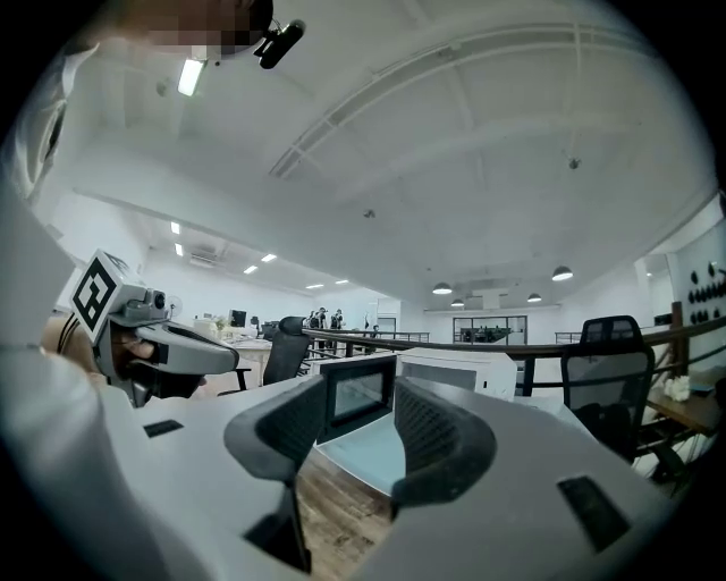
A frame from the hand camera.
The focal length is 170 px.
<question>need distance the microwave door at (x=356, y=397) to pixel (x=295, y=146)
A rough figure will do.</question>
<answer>2.8 metres</answer>
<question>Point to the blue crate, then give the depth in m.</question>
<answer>not in the image</answer>
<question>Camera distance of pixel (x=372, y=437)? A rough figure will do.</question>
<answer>0.4 metres</answer>
